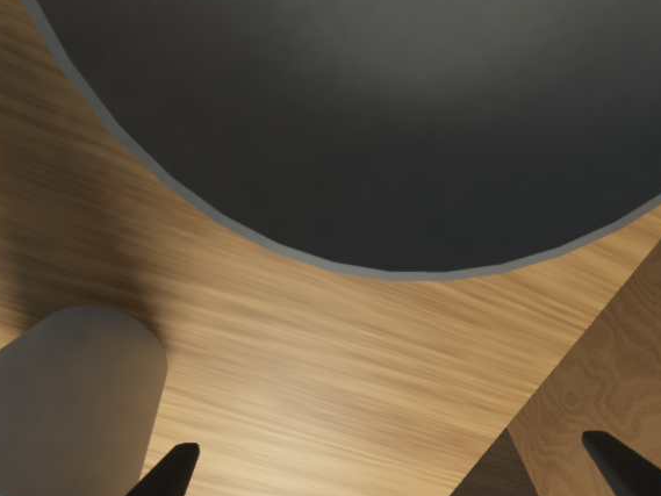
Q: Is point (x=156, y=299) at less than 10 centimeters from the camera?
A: no
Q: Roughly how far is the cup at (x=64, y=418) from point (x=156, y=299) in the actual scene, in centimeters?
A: 5.5 centimeters
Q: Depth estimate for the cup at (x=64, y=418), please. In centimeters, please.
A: 11.7 centimeters
